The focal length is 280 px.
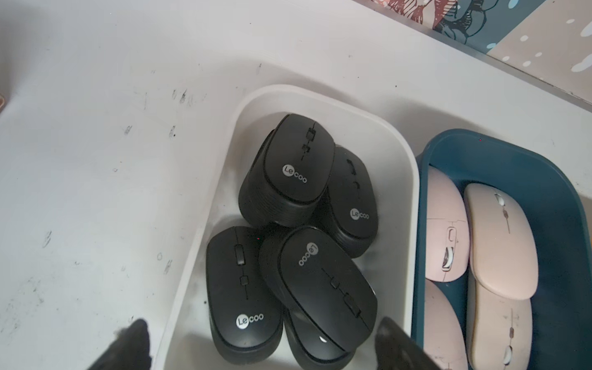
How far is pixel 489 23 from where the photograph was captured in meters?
0.41

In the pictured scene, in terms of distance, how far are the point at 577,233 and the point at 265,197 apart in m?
0.28

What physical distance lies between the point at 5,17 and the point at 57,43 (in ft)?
0.18

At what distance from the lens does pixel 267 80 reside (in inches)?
12.01

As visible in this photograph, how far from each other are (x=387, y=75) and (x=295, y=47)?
0.389 feet

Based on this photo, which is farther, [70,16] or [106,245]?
[70,16]

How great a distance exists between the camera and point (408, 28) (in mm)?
390

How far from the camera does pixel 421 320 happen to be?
21.5cm

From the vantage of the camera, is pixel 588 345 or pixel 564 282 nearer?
pixel 588 345

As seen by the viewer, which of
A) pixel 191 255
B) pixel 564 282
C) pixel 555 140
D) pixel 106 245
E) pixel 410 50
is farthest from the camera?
pixel 555 140

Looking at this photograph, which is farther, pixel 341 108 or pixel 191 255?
pixel 341 108

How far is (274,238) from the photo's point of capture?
219mm

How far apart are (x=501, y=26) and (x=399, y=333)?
47.7 centimetres

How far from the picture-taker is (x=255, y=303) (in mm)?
213

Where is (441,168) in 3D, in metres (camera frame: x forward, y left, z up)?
(0.323, -0.153, 0.017)

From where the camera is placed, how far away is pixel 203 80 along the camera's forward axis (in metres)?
0.28

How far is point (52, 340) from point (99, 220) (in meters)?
0.09

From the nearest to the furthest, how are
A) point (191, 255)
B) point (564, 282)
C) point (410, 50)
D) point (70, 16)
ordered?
point (191, 255), point (70, 16), point (564, 282), point (410, 50)

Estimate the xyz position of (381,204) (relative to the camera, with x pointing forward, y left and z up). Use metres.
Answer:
(0.270, -0.076, -0.016)

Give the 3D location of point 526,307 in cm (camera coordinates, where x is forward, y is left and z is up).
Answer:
(29.3, -21.0, -10.5)

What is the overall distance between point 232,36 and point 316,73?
105 millimetres

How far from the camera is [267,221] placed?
225 mm

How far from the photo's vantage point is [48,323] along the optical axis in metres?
0.19
